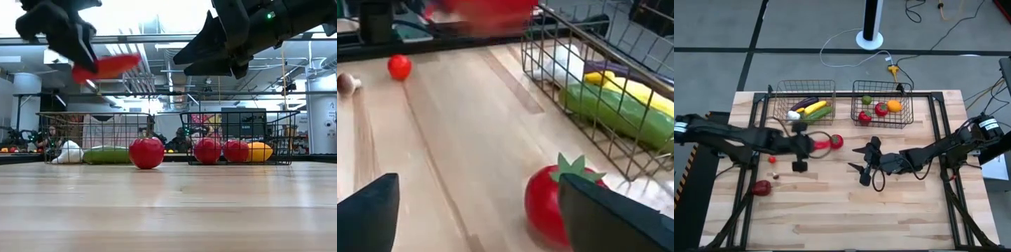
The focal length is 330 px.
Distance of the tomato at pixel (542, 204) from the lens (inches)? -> 10.0 inches
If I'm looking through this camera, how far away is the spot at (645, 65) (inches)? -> 21.1 inches
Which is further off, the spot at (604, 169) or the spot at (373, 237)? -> The spot at (604, 169)
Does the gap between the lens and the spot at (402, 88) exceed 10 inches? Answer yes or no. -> Yes
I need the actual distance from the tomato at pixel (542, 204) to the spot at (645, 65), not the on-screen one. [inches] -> 14.5 inches
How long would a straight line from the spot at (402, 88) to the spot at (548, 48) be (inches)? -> 11.0 inches
